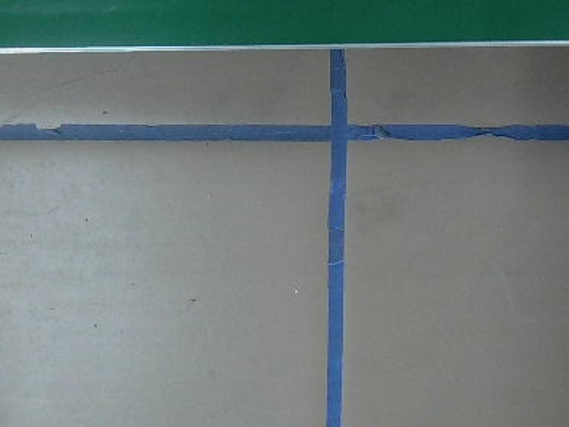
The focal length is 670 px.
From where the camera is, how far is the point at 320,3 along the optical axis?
34.2 centimetres

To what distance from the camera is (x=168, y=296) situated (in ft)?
1.454

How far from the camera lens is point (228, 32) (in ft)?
1.131

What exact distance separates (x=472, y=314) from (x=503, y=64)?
162 mm

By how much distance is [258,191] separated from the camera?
0.431 m

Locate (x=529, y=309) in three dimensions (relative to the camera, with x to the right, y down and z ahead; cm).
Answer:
(16.1, 6.3, 43.9)

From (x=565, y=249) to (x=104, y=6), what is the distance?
31.5cm

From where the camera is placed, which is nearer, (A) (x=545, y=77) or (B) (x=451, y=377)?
(A) (x=545, y=77)

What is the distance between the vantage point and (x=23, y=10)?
13.64 inches

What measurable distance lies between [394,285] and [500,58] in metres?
0.158

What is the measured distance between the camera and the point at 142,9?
0.345m

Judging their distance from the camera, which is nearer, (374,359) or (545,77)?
(545,77)

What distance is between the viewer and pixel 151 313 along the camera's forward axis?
445 mm

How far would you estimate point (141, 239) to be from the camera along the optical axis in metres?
0.437

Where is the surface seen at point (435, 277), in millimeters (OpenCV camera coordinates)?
(98, 42, 437)

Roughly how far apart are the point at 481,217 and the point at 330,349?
0.430 feet

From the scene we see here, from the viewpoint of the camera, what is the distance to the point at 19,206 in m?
0.435

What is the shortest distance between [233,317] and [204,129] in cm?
12.4

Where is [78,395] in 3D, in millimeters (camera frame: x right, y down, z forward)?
(-138, 122, 456)

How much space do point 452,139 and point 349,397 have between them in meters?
0.184
